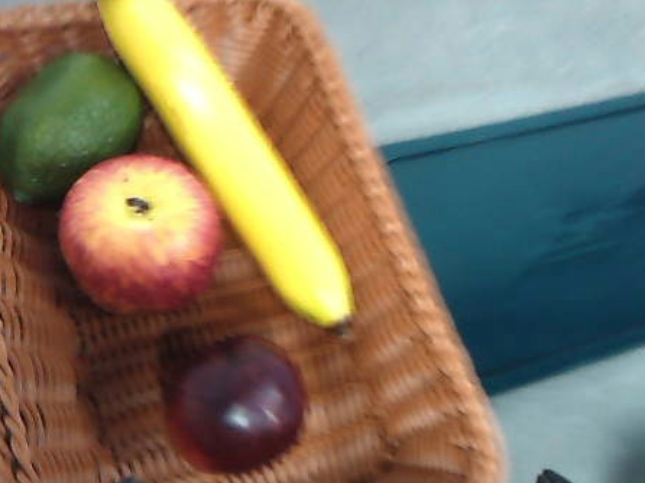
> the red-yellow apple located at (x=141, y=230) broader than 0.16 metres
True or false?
False
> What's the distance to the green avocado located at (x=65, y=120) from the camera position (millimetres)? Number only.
293
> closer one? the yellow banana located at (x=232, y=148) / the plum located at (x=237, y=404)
plum
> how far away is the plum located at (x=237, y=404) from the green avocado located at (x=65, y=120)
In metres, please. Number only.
0.151
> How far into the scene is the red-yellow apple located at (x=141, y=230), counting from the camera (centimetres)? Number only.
27.0
